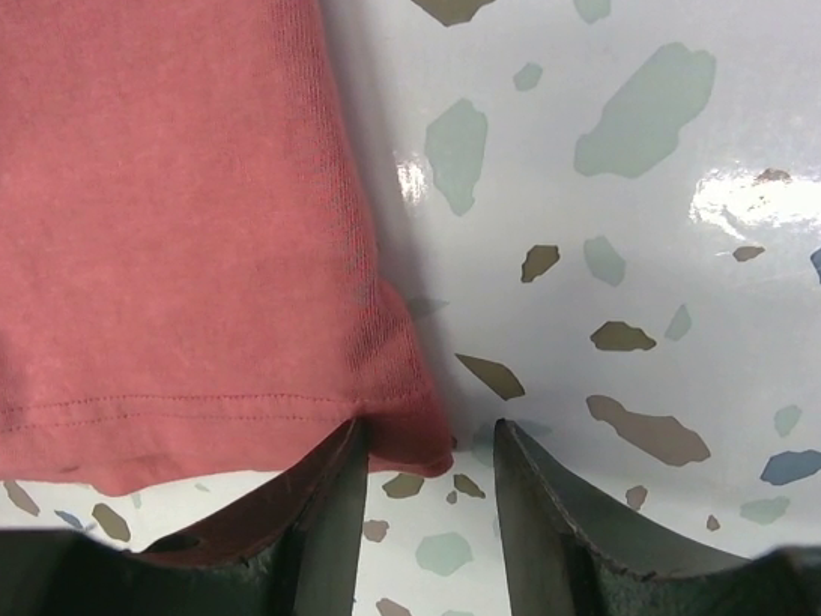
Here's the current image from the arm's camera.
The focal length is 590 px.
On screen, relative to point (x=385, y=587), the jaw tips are higher.
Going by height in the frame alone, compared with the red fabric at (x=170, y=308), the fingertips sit lower.
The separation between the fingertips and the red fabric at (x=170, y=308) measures 7.3 cm.
